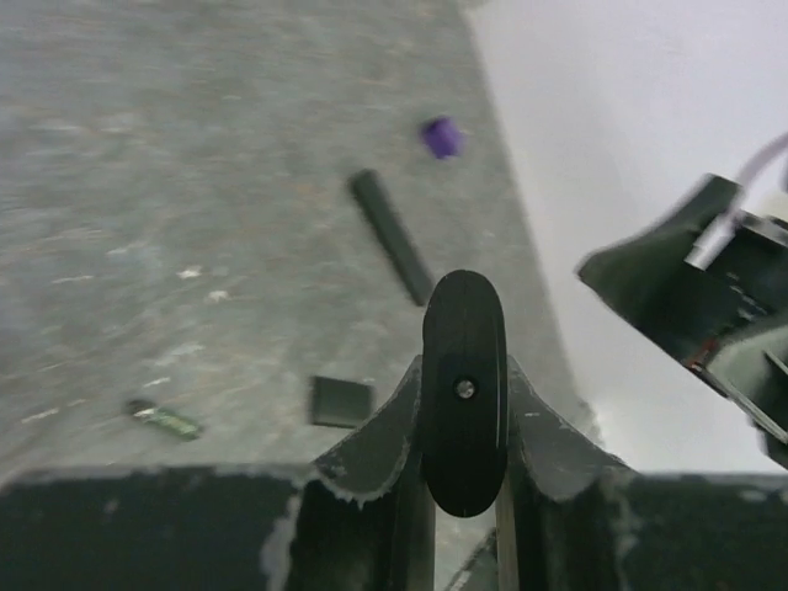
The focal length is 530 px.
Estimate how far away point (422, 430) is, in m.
0.094
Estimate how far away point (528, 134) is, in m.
0.886
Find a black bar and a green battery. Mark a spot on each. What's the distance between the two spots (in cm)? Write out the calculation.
Black bar: pixel (366, 184), depth ≈ 52.8 cm
Green battery: pixel (144, 411), depth ≈ 32.0 cm
Gap across the image ≈ 20.4 cm
Depth gap = 52.8 - 32.0 = 20.8 cm
Total distance = sqrt(gap across the image^2 + depth gap^2) = sqrt(20.4^2 + 20.8^2) = 29.1 cm
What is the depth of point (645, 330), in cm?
30.8
